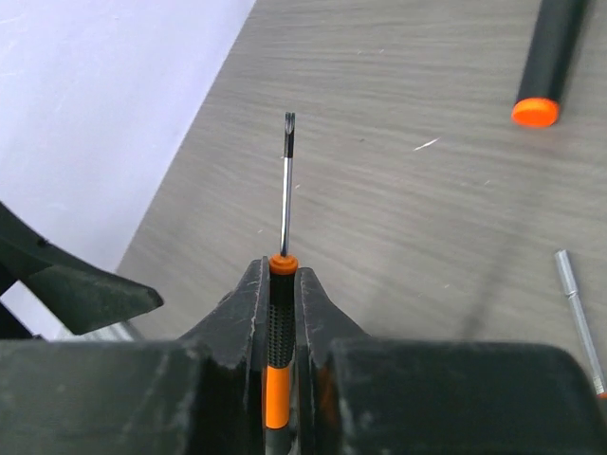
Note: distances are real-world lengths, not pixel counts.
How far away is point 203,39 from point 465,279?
0.607 m

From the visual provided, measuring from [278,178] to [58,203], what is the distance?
14.73 inches

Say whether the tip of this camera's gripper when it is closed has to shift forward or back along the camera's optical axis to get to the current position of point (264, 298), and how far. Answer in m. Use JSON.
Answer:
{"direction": "back", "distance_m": 0.039}

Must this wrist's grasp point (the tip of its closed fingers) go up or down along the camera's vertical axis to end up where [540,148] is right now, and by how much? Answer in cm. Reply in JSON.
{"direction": "up", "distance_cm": 8.5}

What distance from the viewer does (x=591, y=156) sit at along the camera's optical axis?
32.8 centimetres

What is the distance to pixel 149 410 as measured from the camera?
30 mm

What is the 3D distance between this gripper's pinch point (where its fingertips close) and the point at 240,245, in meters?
0.389

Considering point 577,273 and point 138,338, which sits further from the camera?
point 138,338

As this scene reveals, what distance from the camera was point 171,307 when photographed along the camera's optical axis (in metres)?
0.571

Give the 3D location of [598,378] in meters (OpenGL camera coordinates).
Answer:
(0.199, -0.102, -0.279)

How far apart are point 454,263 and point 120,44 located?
0.586 meters

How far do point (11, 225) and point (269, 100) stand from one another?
42.0 centimetres

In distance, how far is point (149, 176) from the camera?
725mm

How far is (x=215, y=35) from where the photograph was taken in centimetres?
72.6

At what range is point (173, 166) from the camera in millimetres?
692

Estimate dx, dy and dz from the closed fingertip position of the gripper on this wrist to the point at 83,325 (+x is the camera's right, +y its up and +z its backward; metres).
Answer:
(-0.132, -0.045, -0.106)

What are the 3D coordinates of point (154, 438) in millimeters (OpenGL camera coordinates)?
(-11, -15, -29)

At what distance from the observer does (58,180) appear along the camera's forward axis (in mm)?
627

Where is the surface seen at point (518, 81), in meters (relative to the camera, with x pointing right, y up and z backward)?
(0.199, 0.136, -0.384)

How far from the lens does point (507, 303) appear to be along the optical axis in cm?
32.8

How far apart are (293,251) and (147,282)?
0.922 ft

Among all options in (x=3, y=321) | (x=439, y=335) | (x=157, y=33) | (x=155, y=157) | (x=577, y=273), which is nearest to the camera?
(x=3, y=321)

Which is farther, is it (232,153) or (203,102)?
(203,102)

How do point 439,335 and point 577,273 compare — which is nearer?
point 577,273

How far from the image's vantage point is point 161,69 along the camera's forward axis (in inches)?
26.82

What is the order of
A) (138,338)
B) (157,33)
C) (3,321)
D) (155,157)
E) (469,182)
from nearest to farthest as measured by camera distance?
1. (3,321)
2. (469,182)
3. (138,338)
4. (157,33)
5. (155,157)

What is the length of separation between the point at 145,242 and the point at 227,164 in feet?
0.645
